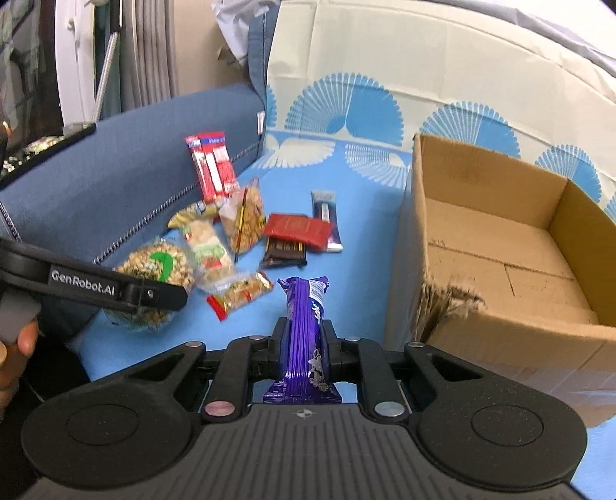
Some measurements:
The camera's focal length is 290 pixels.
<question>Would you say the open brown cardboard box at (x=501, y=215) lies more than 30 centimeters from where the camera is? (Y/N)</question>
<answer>Y</answer>
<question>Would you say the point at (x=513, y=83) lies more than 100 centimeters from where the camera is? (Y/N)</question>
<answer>N</answer>
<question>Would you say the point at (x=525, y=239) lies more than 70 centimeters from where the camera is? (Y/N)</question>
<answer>N</answer>
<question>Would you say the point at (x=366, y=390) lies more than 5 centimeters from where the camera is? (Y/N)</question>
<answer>Y</answer>
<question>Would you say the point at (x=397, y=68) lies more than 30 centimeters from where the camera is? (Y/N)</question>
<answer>Y</answer>
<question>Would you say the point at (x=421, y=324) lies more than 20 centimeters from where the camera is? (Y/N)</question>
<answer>N</answer>
